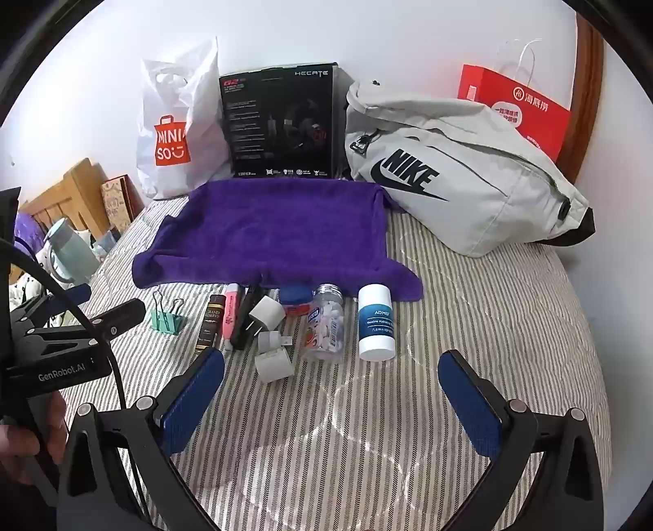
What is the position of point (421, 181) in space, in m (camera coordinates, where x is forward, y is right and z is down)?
(0.324, 0.127, -0.137)

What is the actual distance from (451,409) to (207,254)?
0.37m

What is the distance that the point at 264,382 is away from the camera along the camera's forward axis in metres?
0.22

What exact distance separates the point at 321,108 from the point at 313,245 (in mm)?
247

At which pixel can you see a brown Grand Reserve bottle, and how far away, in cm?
(209, 327), 25.8 cm

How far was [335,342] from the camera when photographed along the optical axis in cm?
23.1

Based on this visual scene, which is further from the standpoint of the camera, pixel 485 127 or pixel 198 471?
pixel 485 127

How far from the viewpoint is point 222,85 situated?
32.4cm

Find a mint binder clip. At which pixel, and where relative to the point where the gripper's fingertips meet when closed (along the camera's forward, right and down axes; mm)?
(165, 316), offset (127, -204, 10)

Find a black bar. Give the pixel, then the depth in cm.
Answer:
[245, 322], 25.4 cm

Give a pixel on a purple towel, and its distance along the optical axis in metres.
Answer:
(269, 236), 0.360 metres

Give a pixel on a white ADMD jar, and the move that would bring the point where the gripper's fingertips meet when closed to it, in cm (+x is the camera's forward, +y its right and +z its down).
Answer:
(376, 322), offset (10.7, 4.2, 0.6)

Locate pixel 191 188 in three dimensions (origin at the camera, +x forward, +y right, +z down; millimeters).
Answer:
(443, -294, -187)

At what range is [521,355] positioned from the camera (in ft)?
0.77

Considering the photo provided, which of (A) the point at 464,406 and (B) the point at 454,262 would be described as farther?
(B) the point at 454,262

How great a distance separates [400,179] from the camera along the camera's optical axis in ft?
1.15

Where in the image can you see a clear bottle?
(327,322)

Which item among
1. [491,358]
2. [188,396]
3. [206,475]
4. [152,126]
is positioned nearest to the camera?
[188,396]

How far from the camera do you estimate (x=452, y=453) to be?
175 millimetres

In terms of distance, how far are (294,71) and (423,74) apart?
0.25 m

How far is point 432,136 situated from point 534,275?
0.911 feet

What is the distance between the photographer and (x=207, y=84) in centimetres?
30.8

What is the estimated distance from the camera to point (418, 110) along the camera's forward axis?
0.992ft
